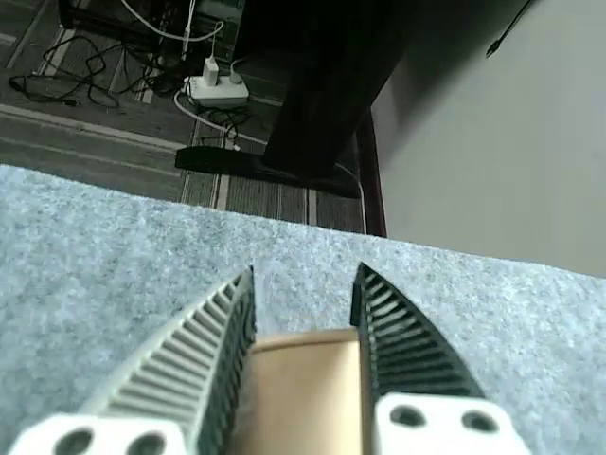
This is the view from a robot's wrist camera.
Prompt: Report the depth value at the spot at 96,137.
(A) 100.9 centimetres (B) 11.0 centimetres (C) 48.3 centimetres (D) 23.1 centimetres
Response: (A) 100.9 centimetres

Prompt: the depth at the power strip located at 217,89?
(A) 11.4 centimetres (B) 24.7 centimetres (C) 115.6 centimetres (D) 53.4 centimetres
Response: (C) 115.6 centimetres

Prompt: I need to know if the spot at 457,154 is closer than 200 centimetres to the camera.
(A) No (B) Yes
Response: (B) Yes

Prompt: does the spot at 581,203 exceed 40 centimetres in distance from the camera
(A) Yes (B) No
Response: (A) Yes

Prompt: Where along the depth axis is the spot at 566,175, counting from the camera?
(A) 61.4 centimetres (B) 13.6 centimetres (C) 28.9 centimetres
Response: (A) 61.4 centimetres

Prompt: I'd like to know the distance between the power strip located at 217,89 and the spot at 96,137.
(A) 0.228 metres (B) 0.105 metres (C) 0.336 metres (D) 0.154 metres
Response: (C) 0.336 metres

